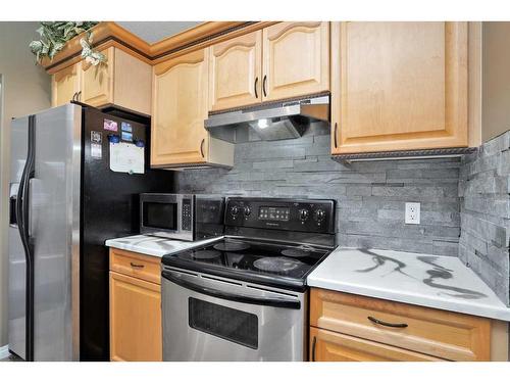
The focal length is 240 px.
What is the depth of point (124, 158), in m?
1.660
